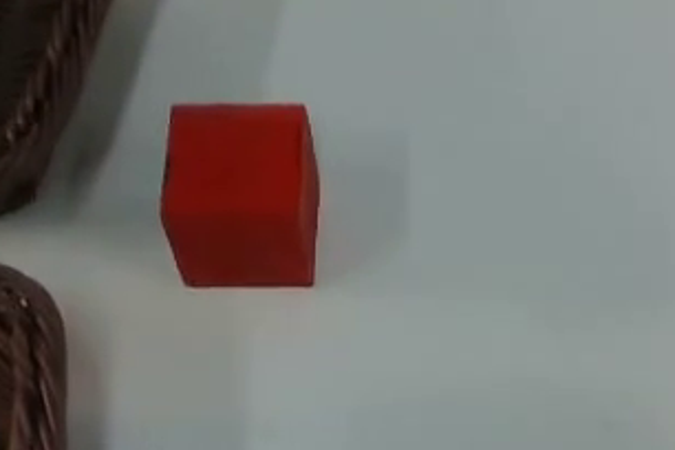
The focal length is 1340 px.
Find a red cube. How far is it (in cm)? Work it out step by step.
Pixel: (241, 162)
Endpoints: (240, 106), (240, 285)
Apparent size = 285 − 106 = 179 px
True size ≈ 6.4 cm
Distance from the camera = focal length × true size ÷ apparent size = 1340 × 6.4 ÷ 179 = 47.9 cm
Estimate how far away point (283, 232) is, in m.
0.471
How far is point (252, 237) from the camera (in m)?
0.474
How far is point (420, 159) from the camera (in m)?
0.527
